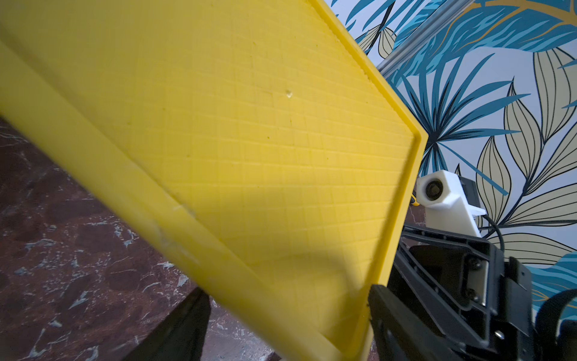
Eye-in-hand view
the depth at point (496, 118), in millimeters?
Looks like 481 mm.

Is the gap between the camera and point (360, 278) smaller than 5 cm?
No.

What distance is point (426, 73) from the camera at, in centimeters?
That's 59.0 cm.

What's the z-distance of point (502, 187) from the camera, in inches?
It's about 19.3 in away.

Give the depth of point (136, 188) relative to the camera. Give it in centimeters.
About 6.4 cm.

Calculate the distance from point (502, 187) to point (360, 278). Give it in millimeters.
Roughly 624 mm.

